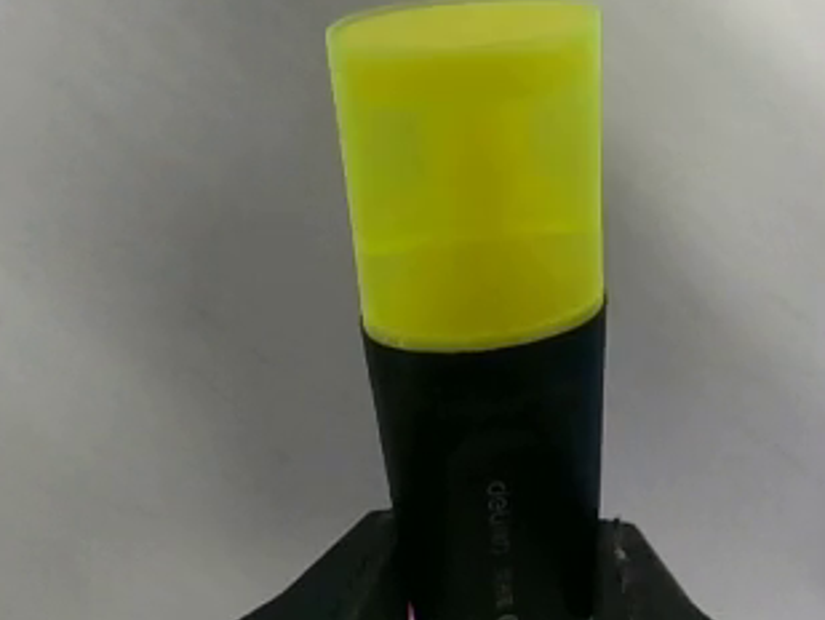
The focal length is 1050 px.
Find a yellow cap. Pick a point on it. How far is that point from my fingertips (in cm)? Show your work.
Where the fingertips would meet: pixel (502, 540), depth ≈ 14.9 cm
Yellow cap: pixel (468, 97), depth ≈ 9.9 cm
Ahead = object depth - fingertip depth = 9.9 - 14.9 = -5.0 cm
Right of the fingertips ≈ -0.1 cm
Down from the fingertips ≈ -4.7 cm
Distance = √(ahead² + right² + down²) = √((-5.0)² + (-0.1)² + (-4.7)²) = 6.9 cm
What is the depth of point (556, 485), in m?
0.129
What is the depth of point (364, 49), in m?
0.100
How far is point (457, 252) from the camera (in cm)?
10.8
